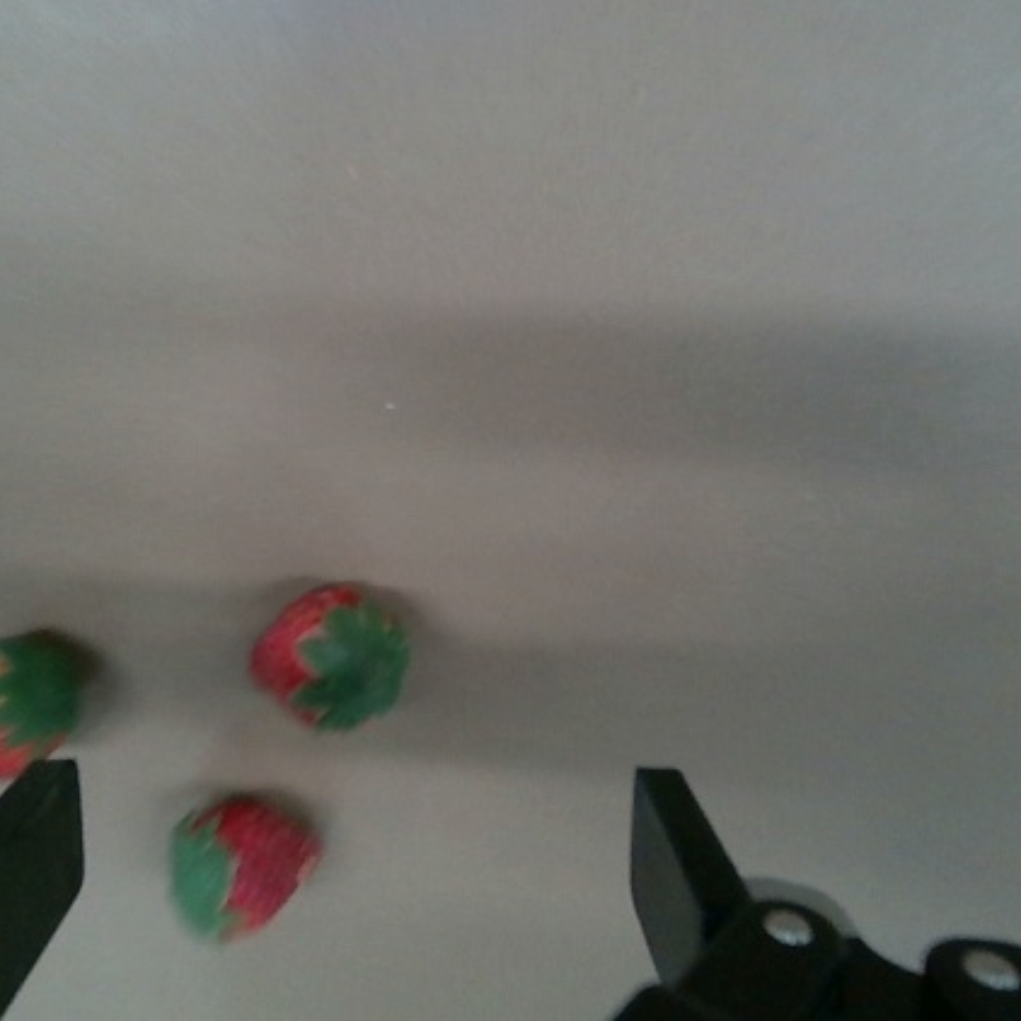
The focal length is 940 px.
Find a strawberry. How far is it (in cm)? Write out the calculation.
Location: (332, 656)
Edges: (281, 612), (391, 707)
Size in the image = √((391 - 281)² + (707 - 612)²) = 145 px
Real size ≈ 3.2 cm
Depth = focal length × real size / size in the image = 940 × 3.2 / 145 = 20.7 cm
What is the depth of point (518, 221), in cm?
19.6
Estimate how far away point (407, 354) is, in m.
0.204
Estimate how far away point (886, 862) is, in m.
0.240
